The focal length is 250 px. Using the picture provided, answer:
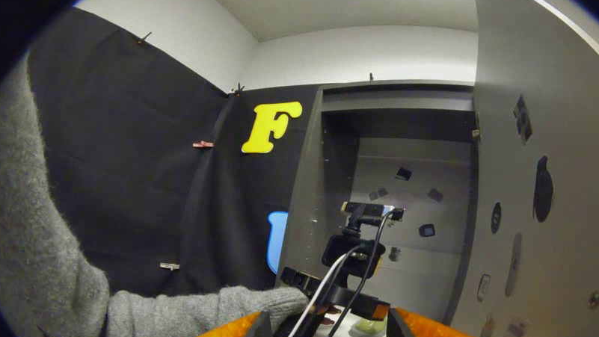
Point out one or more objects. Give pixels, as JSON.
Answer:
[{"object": "door", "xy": [562, 229]}]

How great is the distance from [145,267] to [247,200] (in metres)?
0.403

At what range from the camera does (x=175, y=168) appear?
709 millimetres

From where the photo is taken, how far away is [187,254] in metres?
0.655

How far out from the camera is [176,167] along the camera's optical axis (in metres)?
0.710

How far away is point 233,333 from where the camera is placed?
0.300 feet

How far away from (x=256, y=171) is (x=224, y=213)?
169 mm

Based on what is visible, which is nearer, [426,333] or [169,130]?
[426,333]

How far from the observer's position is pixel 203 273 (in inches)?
25.26

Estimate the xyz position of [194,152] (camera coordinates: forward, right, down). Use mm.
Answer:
(757, -355, -70)

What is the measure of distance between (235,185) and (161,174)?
252mm

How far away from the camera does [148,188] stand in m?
0.636

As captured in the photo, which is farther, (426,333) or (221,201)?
(221,201)

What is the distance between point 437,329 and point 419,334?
0.011 meters

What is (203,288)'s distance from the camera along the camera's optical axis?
62.9cm

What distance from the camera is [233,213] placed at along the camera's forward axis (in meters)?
0.683

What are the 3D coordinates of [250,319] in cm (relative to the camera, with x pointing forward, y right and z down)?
(11.1, -3.1, 9.7)
